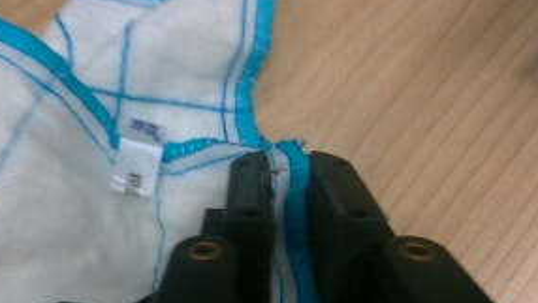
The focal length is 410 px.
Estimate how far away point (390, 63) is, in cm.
15.8
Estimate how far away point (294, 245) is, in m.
0.105
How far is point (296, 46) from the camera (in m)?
0.167
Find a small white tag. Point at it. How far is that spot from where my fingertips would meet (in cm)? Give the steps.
Where the fingertips would meet: pixel (285, 200), depth ≈ 11.4 cm
Small white tag: pixel (138, 157), depth ≈ 13.6 cm
Forward = object depth − fingertip depth = 13.6 − 11.4 = 2.2 cm
Right of the fingertips ≈ -4.7 cm
Down from the fingertips ≈ -1.3 cm
Distance = √(forward² + right² + down²) = √(2.2² + (-4.7)² + (-1.3)²) = 5.3 cm
